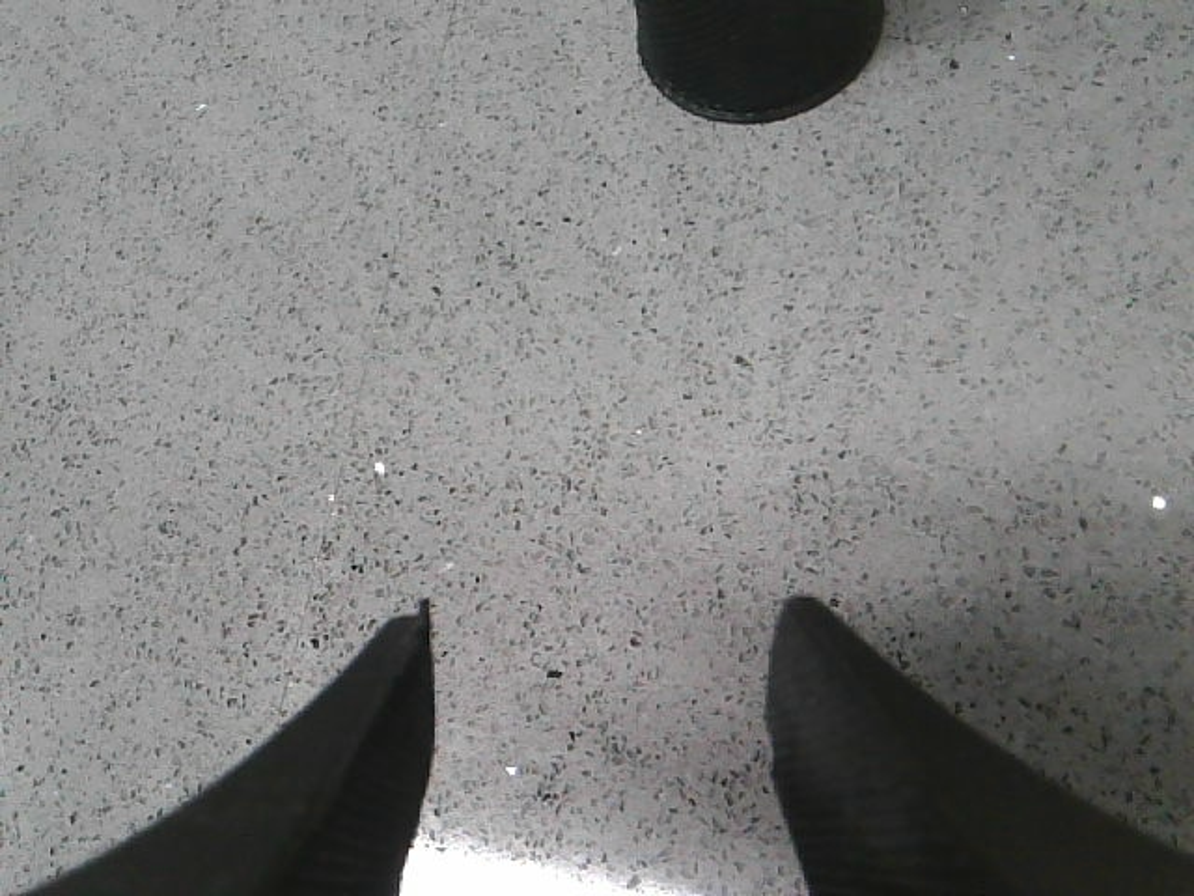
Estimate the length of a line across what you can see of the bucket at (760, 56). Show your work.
Actual span ≈ 7.5 cm
Opposite edges: (640, 61), (868, 61)
Apparent span = 868 - 640 = 228 px
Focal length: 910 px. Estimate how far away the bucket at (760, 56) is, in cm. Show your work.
Depth = focal length * actual span / apparent span = 910 * 7.5 / 228 = 29.9 cm
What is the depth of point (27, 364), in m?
0.328
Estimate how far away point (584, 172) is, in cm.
30.9
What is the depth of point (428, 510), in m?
0.278
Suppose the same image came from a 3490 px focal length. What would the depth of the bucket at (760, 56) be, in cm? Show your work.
Depth = focal length * actual span / apparent span = 3490 * 7.5 / 228 = 114.8 cm
